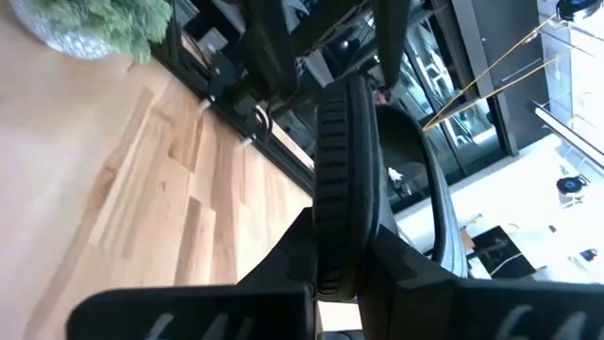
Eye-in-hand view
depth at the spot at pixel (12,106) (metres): 0.254
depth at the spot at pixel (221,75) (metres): 0.597
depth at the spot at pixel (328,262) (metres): 0.084
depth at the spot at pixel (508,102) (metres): 3.944
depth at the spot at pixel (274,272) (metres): 0.064
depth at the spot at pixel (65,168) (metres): 0.265
